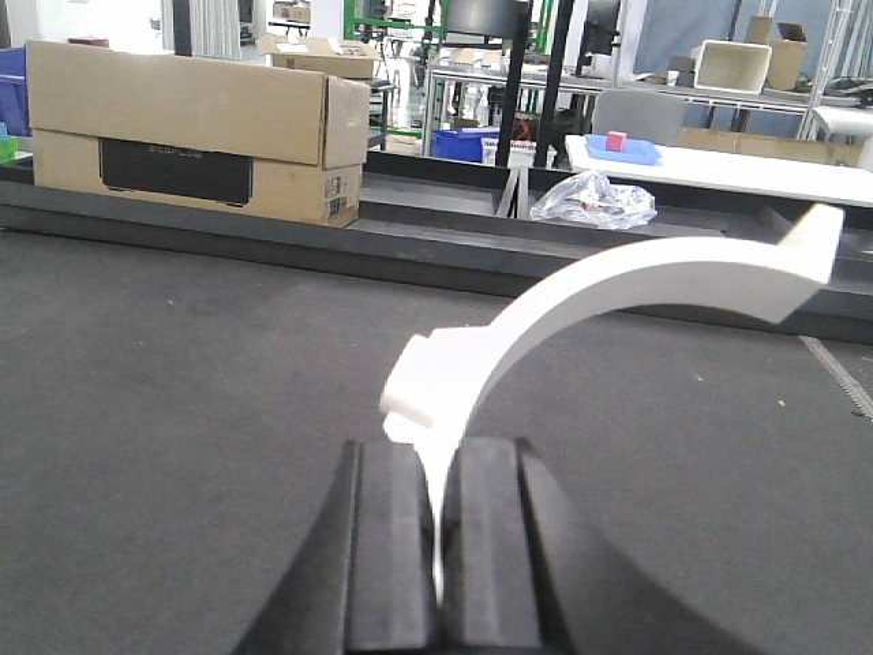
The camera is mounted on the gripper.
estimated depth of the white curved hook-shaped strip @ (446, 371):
15 cm
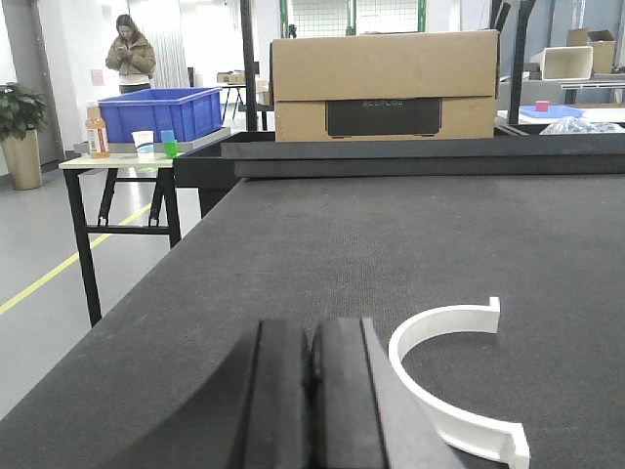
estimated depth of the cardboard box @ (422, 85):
101 cm
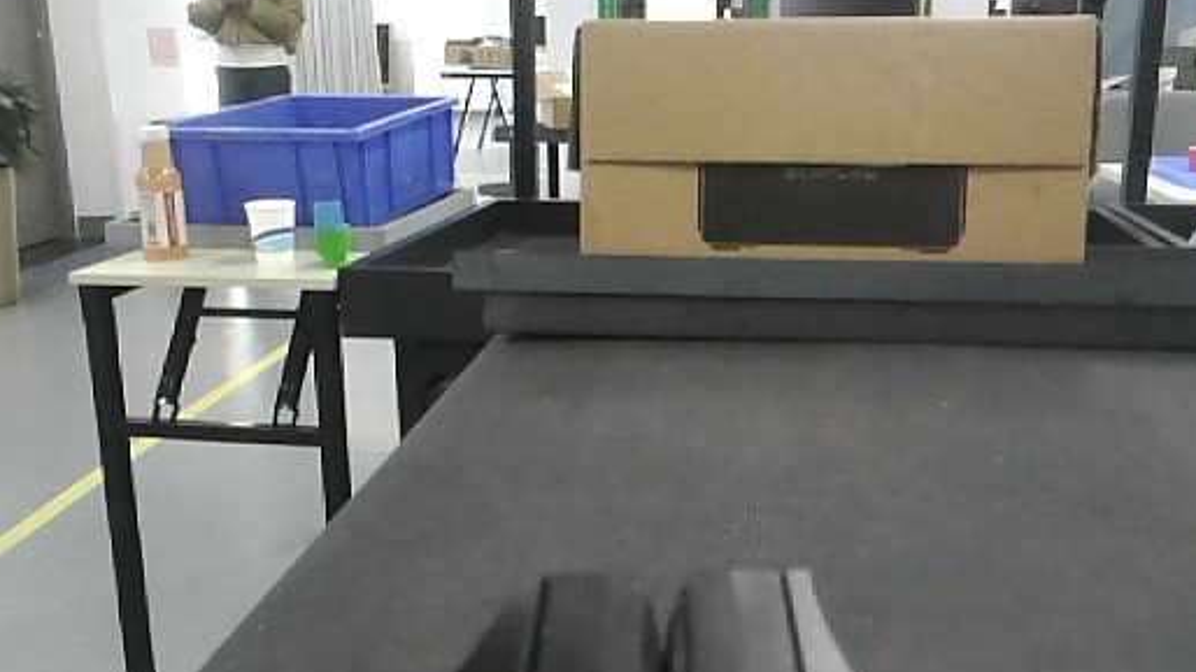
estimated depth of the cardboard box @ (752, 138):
106 cm
